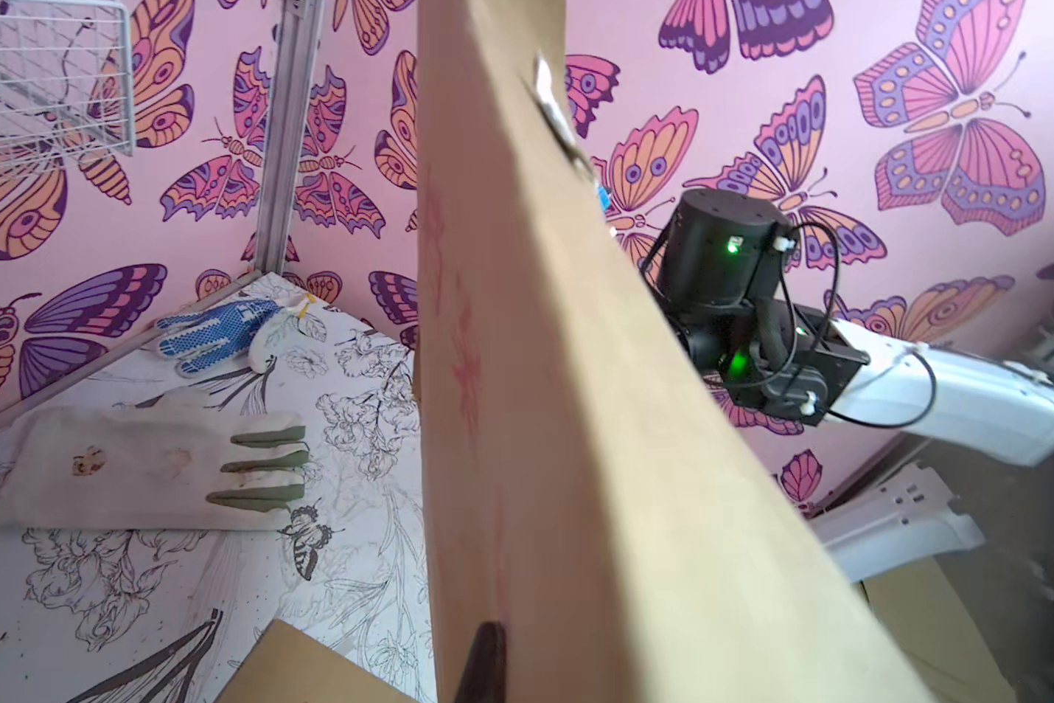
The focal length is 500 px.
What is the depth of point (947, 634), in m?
0.842
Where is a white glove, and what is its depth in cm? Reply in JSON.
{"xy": [148, 467], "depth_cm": 51.0}
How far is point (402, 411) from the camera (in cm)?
72.2
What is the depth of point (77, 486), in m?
0.471
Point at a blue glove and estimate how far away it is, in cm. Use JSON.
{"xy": [217, 333], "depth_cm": 66.3}
